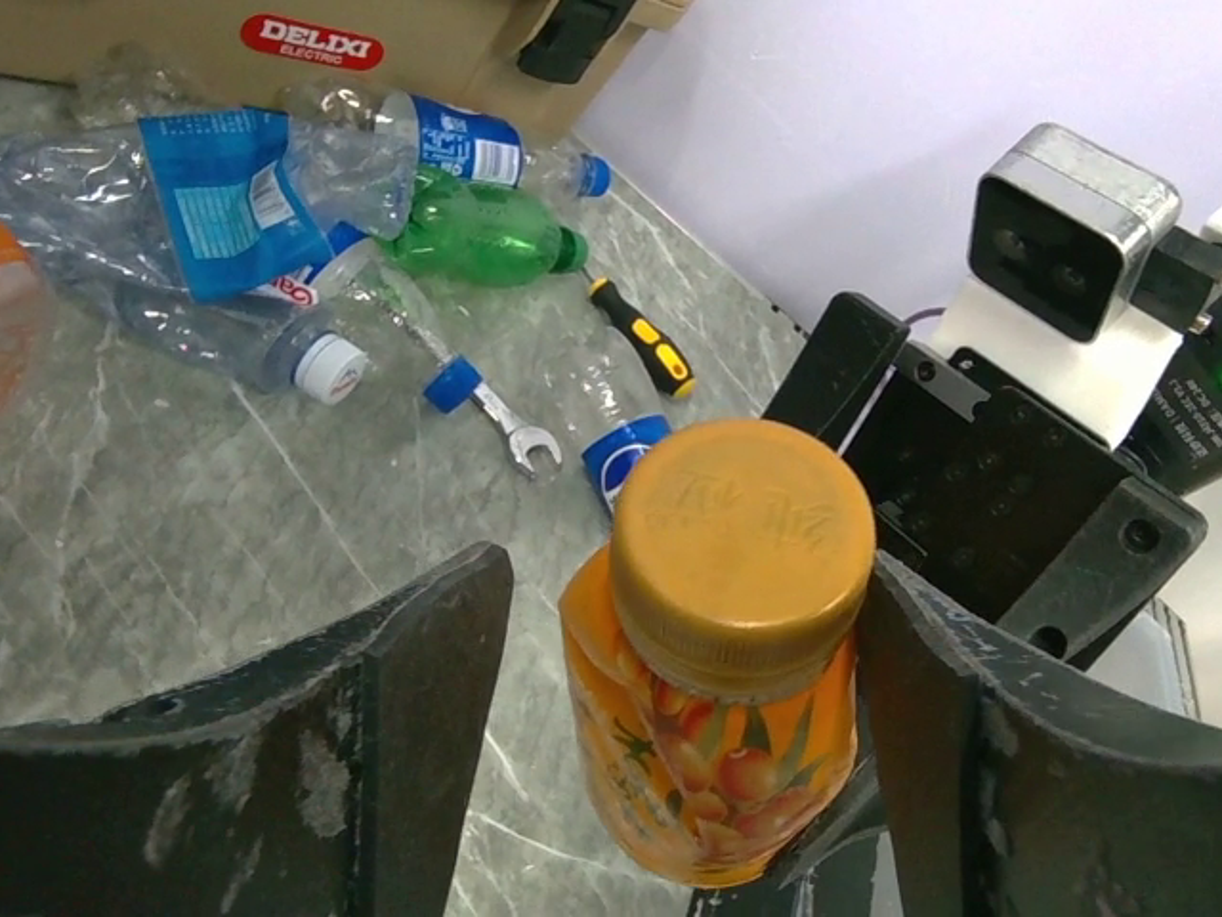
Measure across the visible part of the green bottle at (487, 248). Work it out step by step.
True size ≈ 6.2 cm
Endpoints: (480, 284), (502, 185)
Size in the image = sqrt((502 - 480)^2 + (284 - 185)^2) = 101 px
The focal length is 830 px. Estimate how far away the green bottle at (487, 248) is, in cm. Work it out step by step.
Depth = focal length * true size / size in the image = 830 * 6.2 / 101 = 51.0 cm
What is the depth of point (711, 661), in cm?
12.2
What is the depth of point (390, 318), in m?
0.46
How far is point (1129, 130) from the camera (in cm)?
65.2
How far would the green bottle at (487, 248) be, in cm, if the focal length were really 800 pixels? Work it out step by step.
Depth = focal length * true size / size in the image = 800 * 6.2 / 101 = 49.1 cm
